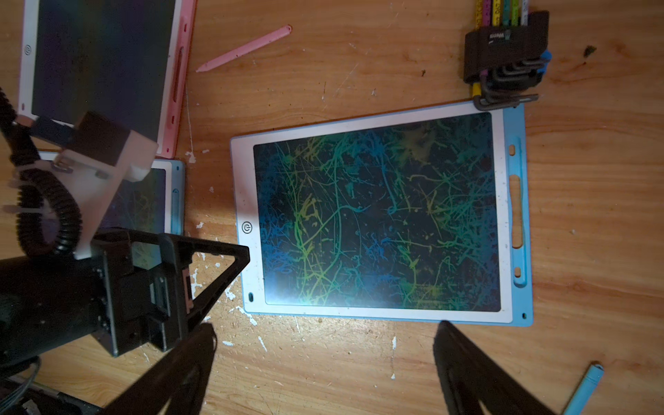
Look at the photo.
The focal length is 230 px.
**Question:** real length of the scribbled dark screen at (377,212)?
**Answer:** 23.1 centimetres

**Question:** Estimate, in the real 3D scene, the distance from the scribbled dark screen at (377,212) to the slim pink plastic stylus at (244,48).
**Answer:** 22.1 centimetres

